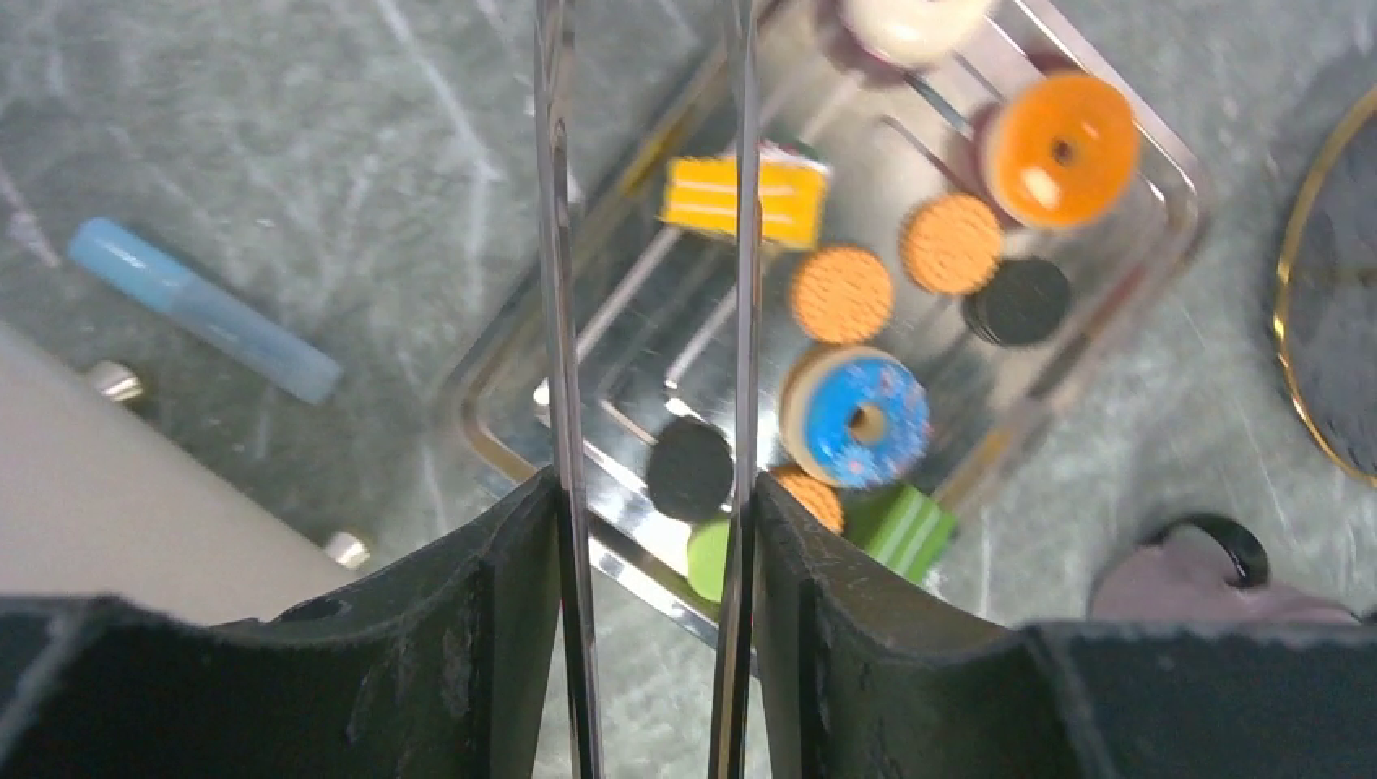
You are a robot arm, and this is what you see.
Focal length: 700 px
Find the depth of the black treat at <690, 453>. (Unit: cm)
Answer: 34.5 cm
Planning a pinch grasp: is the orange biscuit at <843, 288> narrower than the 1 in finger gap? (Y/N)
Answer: N
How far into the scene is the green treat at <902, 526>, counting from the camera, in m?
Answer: 0.354 m
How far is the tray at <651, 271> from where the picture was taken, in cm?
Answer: 34.0 cm
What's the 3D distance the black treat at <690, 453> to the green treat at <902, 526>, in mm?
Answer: 114 mm
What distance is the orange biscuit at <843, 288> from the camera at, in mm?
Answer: 338 mm
